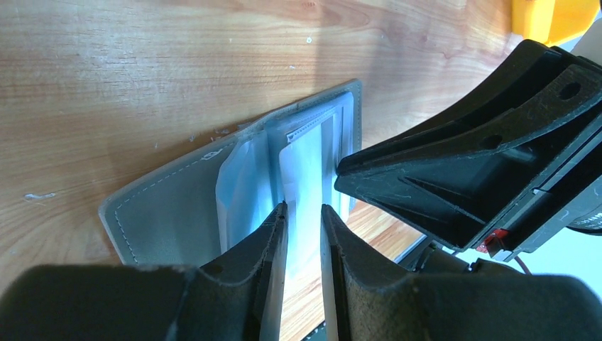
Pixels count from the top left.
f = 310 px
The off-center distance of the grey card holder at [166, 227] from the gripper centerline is 6 cm to the left.
